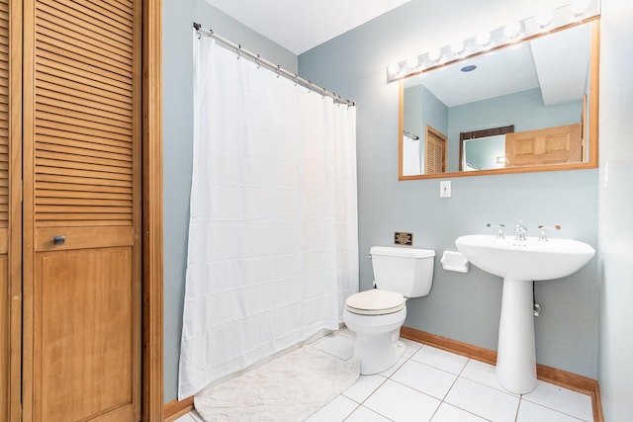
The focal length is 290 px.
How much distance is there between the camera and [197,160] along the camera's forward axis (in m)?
1.49

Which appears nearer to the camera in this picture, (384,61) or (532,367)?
(532,367)

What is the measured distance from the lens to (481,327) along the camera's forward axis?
6.26ft

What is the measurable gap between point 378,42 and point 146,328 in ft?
8.11

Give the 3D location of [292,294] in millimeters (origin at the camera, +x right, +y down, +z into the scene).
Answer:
(-165, 566, 2008)

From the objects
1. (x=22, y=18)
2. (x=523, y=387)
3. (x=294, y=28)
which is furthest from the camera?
(x=294, y=28)

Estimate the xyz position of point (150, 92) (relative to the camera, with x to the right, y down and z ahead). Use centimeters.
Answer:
(-74, -53, 131)

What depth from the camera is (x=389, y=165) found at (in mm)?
2316

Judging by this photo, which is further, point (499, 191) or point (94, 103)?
point (499, 191)

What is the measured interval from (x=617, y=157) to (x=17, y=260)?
216cm

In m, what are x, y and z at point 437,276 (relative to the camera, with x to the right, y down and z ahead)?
(0.86, 0.46, 2.08)

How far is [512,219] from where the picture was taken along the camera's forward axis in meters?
1.77

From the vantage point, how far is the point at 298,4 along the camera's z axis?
218 cm

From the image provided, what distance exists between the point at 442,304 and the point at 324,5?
234cm

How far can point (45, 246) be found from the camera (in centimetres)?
110

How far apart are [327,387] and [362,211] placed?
1334 mm

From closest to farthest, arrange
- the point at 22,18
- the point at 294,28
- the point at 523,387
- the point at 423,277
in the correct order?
1. the point at 22,18
2. the point at 523,387
3. the point at 423,277
4. the point at 294,28

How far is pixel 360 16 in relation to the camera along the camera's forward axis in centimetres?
233

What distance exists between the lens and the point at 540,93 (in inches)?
67.7

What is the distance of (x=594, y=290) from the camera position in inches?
60.9

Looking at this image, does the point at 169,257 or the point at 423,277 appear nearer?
the point at 169,257

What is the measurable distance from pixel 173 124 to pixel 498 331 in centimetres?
214

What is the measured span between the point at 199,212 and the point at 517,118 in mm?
1925
